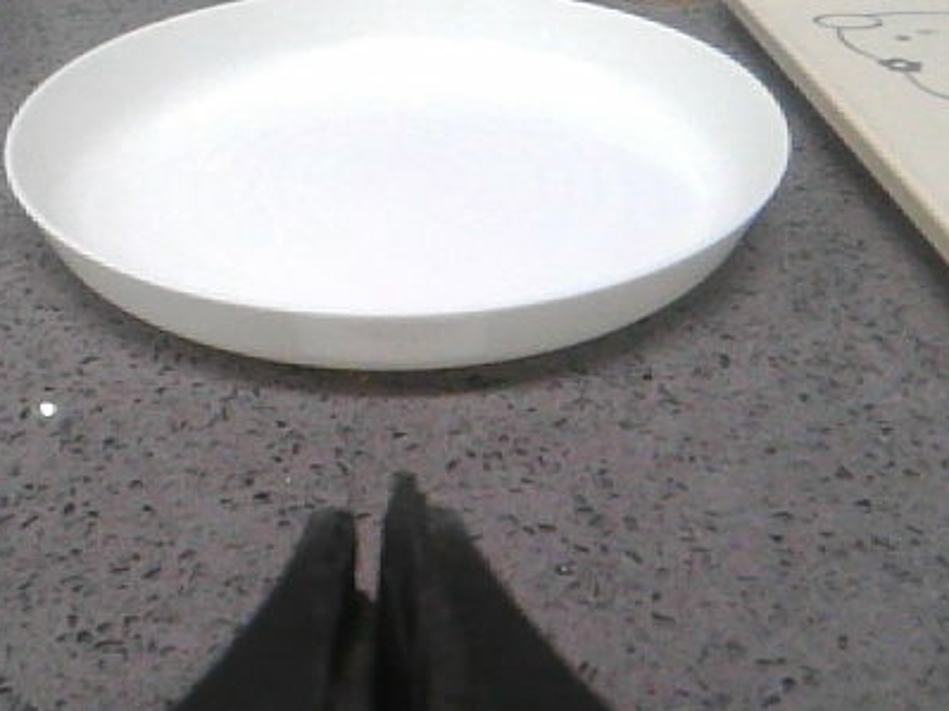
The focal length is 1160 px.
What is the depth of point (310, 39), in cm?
36.3
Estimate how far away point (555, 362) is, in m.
0.23
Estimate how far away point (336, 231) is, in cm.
27.7
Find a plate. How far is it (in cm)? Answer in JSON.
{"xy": [396, 177], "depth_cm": 30.2}
